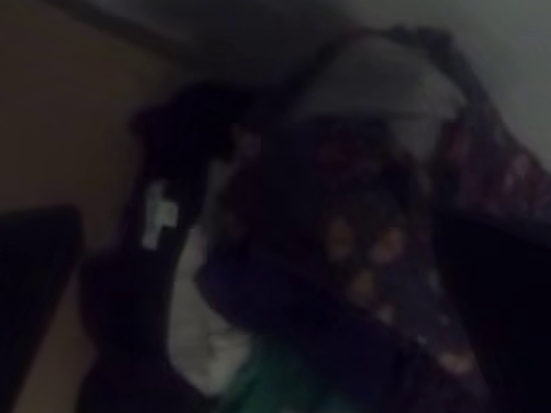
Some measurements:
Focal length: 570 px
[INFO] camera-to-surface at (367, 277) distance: 0.246 metres
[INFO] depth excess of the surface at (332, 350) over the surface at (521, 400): 0.191 metres
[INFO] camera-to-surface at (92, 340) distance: 0.391 metres
